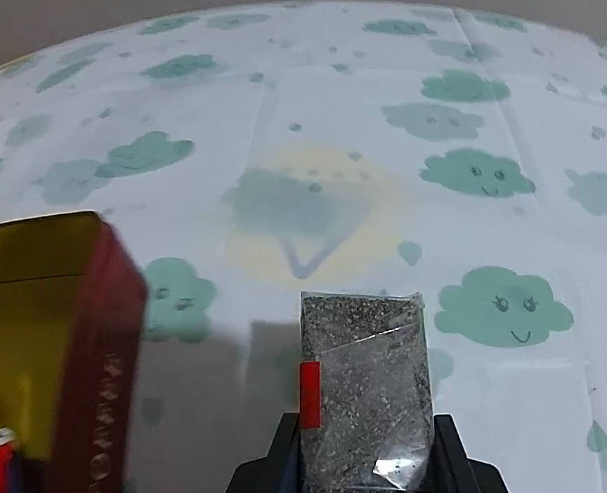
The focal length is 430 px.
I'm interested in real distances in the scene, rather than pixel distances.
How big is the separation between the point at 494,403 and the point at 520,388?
0.015 meters

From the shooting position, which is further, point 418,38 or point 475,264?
point 418,38

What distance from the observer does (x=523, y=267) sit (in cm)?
19.5

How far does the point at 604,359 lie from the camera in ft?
0.524

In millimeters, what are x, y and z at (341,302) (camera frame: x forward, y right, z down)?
(116, 10, 15)

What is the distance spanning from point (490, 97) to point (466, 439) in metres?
0.247

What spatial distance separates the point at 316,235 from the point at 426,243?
0.055 meters

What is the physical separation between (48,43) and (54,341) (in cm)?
127.8

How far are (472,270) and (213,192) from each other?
14.5cm

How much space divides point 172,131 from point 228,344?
16.9 cm

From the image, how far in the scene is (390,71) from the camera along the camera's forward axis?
31.3 centimetres

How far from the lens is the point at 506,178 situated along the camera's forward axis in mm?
234

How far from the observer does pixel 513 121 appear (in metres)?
0.269

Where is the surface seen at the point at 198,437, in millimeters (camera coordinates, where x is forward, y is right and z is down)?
(159, -44, 74)

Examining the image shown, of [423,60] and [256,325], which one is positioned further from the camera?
[423,60]

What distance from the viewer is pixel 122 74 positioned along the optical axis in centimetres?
35.5

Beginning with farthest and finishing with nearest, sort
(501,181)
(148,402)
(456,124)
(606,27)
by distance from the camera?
(606,27) → (456,124) → (501,181) → (148,402)

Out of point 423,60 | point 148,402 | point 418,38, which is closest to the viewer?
point 148,402

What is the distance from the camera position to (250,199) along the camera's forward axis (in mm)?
235

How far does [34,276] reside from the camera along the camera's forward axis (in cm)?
20.9

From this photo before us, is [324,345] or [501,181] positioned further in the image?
[501,181]

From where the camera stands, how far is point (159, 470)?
15.1 centimetres

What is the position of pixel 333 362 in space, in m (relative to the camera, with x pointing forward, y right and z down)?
(0.107, 0.007, 0.029)
